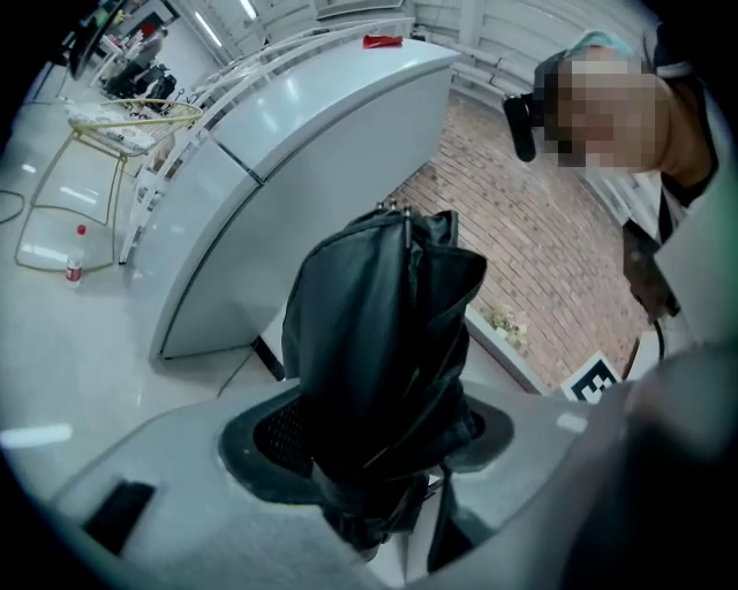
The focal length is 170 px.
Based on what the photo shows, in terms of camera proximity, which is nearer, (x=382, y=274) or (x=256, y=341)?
(x=382, y=274)

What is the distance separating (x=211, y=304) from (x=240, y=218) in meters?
0.304

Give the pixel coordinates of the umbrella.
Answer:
[386, 335]

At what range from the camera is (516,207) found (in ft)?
2.502

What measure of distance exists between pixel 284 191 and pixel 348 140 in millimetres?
235

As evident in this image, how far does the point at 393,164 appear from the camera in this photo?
0.622 metres

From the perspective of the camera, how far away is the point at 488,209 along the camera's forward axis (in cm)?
78.6

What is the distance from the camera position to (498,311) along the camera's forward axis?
70.6 cm

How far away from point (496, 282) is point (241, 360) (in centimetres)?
127.8

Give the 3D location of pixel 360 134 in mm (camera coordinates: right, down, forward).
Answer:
(-27, -459, 405)

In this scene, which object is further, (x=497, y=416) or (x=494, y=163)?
(x=494, y=163)

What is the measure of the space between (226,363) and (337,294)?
861 mm

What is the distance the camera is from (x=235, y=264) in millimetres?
432

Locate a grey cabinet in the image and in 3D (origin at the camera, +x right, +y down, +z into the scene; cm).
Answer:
[288,151], at (-18.5, -32.3, 31.5)

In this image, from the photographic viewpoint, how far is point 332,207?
1.904 ft

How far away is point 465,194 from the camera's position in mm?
813

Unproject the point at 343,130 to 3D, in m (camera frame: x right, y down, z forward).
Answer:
(-0.070, -0.427, 0.362)

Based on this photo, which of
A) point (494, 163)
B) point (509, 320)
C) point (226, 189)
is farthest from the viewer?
point (494, 163)

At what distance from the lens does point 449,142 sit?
0.869 m
